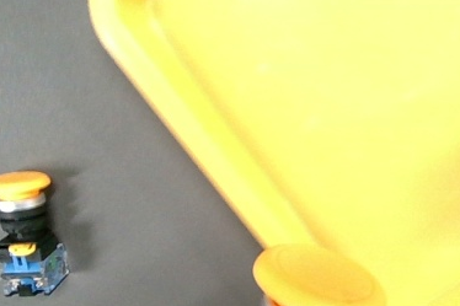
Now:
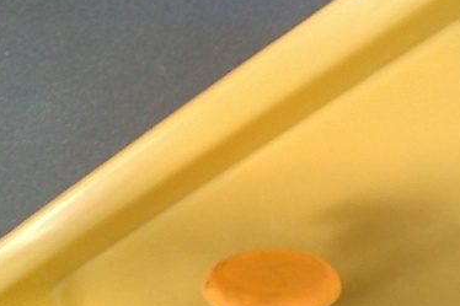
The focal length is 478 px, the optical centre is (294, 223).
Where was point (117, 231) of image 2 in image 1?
out of view
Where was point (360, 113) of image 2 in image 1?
out of view
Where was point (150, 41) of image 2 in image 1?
out of view
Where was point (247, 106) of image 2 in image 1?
out of view
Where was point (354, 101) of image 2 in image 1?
out of view
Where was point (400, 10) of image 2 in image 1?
out of view
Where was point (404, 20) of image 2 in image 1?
out of view
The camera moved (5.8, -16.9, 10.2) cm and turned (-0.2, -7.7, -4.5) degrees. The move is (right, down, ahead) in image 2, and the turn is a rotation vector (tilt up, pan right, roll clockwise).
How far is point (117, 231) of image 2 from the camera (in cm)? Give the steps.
Match in image 1: out of view, so can't triangulate
Estimated depth: about 17.7 cm
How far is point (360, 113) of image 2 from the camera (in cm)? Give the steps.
Match in image 1: out of view, so can't triangulate
Estimated depth: about 16.3 cm
